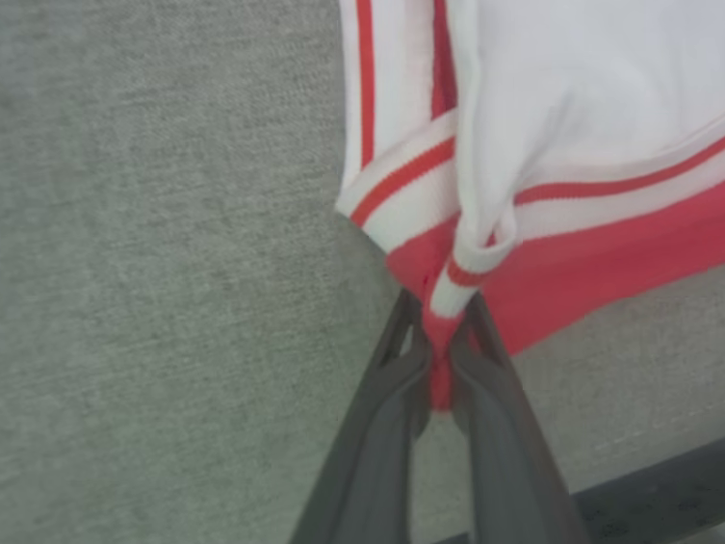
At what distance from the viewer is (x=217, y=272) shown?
0.114 m

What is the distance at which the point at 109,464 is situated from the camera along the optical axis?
116 mm

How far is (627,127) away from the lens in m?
0.102

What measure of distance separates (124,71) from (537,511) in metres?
0.120

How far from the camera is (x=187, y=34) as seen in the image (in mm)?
114

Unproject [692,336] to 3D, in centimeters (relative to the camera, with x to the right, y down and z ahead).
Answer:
(9.2, 1.9, 11.8)

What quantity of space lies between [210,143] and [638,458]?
13.8cm

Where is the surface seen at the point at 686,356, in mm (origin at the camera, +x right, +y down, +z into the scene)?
(90, 24, 118)

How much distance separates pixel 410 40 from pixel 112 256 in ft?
0.268

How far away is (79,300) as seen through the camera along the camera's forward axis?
114mm

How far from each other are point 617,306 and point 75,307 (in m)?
0.129

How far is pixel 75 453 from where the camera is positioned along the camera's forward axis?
0.116 meters

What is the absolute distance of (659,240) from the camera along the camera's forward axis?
10.9 cm

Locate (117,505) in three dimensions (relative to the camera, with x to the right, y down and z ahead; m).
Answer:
(-0.053, 0.052, 0.116)

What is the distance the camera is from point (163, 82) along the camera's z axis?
114 millimetres

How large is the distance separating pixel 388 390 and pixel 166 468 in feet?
0.222

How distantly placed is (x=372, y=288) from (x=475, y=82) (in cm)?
5.1

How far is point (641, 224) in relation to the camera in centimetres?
10.6
